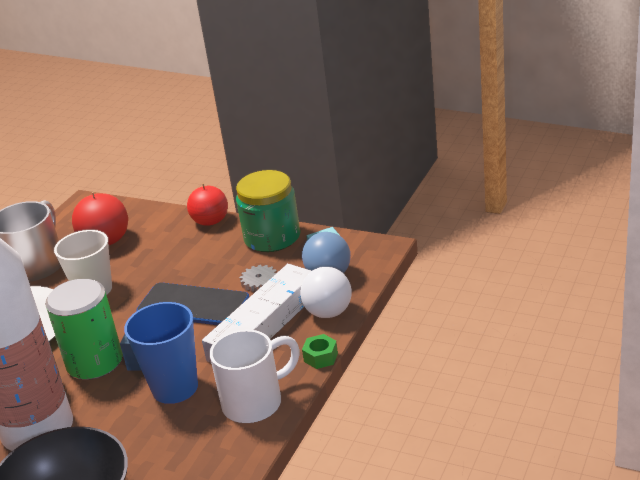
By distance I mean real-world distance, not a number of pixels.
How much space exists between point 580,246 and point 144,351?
1841 mm

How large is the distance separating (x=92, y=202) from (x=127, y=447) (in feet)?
1.517

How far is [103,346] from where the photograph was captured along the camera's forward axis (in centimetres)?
129.9

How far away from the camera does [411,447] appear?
88.78 inches

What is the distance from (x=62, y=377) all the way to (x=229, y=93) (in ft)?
4.498

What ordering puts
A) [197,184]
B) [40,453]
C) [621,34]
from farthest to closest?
[197,184] > [621,34] > [40,453]

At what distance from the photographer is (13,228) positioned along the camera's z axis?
1.562 meters

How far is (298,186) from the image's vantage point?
2.658m

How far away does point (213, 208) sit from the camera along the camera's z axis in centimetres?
156.3

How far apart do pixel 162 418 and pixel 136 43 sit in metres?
3.104

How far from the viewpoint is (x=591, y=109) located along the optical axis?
3.305 meters

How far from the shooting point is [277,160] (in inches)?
103.91

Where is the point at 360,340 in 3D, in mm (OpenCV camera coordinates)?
(53, 130, 1353)

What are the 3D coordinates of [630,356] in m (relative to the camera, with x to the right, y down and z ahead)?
(0.587, 0.220, 1.973)

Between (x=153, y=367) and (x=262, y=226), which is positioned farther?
(x=262, y=226)

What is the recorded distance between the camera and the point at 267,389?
3.955 feet

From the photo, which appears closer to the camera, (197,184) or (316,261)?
(316,261)

